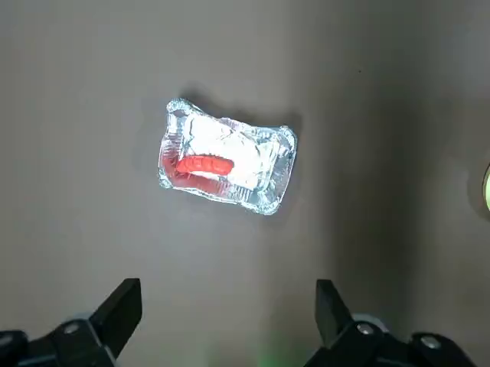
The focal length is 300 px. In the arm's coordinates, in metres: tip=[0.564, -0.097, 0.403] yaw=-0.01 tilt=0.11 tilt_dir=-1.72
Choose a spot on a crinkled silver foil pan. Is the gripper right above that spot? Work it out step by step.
Crinkled silver foil pan: at (260, 157)
Spot straight below the gripper: (248, 166)
Offset right in the picture ≈ 0.021 m
Offset up in the picture ≈ 0.017 m
Picture right, in the arm's axes = (cos(yaw), sin(yaw)) = (cos(-0.01), sin(-0.01)) = (1.000, -0.010)
Picture up, in the arm's axes = (-sin(yaw), cos(yaw)) = (0.010, 1.000)
Move = offset right × picture right + offset up × picture up = 0.021 × (1.000, -0.010) + 0.017 × (0.010, 1.000) = (0.021, 0.017) m
Target = tip + move = (0.564, -0.097) + (0.021, 0.017) = (0.585, -0.080) m
Length of the move = √(0.021² + 0.017²) = 0.027 m
Lined up (within 0.02 m)? 0.027 ≥ 0.02, so no
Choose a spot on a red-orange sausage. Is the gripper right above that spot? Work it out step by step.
Red-orange sausage: at (197, 165)
Spot straight below the gripper: (248, 166)
Offset right in the picture ≈ -0.091 m
Offset up in the picture ≈ 0.002 m
Picture right, in the arm's axes = (cos(yaw), sin(yaw)) = (cos(-0.01), sin(-0.01)) = (1.000, -0.010)
Picture up, in the arm's axes = (-sin(yaw), cos(yaw)) = (0.010, 1.000)
Move = offset right × picture right + offset up × picture up = -0.091 × (1.000, -0.010) + 0.002 × (0.010, 1.000) = (-0.091, 0.003) m
Target = tip + move = (0.564, -0.097) + (-0.091, 0.003) = (0.473, -0.094) m
Length of the move = √((-0.091)² + 0.003²) = 0.091 m
Lined up (within 0.02 m)? 0.091 ≥ 0.02, so no
